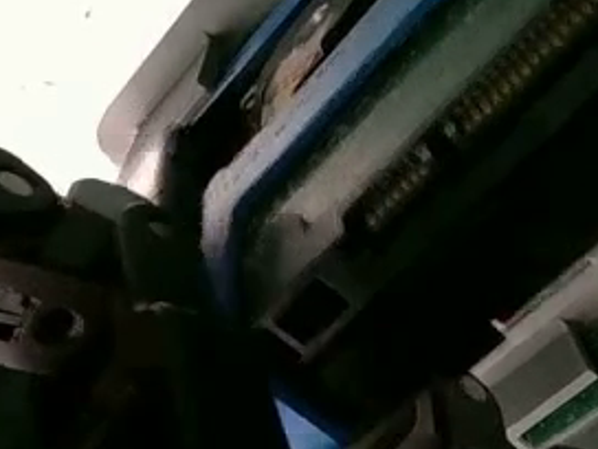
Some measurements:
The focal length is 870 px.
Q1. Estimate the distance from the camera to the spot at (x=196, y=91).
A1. 22.8 centimeters

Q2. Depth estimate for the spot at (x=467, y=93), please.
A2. 9.2 centimeters

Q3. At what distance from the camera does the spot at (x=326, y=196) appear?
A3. 10.5 centimeters

